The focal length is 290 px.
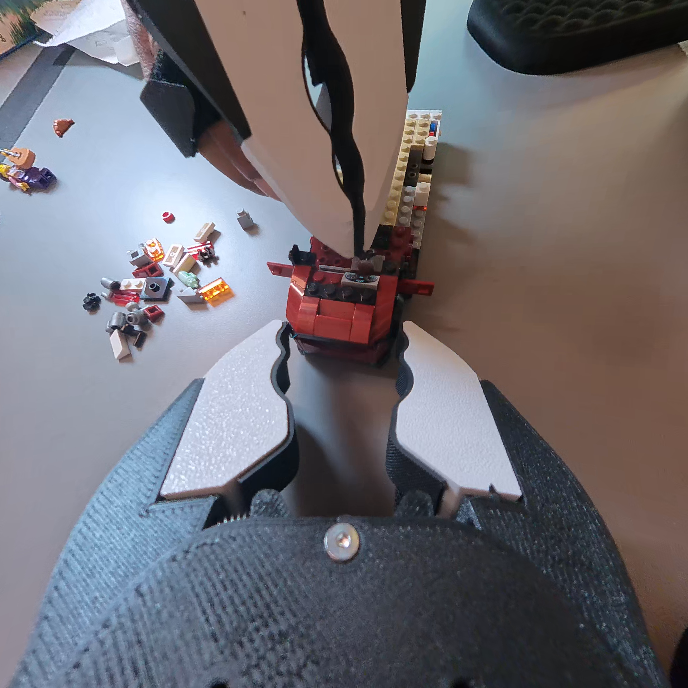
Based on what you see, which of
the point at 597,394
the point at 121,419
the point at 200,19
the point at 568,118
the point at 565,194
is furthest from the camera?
the point at 568,118

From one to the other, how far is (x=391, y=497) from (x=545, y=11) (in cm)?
36.5

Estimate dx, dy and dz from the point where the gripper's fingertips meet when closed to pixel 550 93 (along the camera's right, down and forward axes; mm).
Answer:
(155, -178, 72)

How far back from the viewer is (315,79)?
112 mm

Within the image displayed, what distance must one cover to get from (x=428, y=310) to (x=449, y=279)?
24mm

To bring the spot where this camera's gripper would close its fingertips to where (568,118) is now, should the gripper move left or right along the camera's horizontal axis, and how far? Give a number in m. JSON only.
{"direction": "right", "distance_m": 0.160}

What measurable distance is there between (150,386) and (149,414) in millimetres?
16

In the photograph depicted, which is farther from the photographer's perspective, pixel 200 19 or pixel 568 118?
pixel 568 118

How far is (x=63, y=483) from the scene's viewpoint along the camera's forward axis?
0.15 metres

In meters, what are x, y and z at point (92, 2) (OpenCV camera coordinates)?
(-0.260, -0.353, 0.299)

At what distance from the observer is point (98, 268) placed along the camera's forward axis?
19.9cm

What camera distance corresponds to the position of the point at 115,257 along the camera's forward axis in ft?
0.66

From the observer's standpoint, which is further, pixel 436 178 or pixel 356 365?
pixel 436 178

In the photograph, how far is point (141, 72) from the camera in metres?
0.29

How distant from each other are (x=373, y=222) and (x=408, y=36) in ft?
0.18

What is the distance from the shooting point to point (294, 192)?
100mm

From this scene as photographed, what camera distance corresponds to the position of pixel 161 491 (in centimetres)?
6.1

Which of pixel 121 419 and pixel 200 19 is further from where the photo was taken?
pixel 121 419

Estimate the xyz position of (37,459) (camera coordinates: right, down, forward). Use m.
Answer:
(-0.162, 0.061, 0.153)

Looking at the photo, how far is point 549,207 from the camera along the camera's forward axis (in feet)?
0.58

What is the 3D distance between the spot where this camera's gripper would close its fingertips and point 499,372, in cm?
8.2

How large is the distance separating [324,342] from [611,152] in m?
0.23

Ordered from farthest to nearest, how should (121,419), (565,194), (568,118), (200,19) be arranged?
(568,118), (565,194), (121,419), (200,19)

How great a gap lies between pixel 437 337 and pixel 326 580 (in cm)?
12.9

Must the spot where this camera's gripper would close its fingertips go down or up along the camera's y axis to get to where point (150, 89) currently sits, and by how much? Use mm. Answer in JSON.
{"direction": "up", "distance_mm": 71}

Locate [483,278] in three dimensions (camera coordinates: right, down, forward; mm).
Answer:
(80, -37, 166)

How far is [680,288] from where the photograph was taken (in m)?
0.15
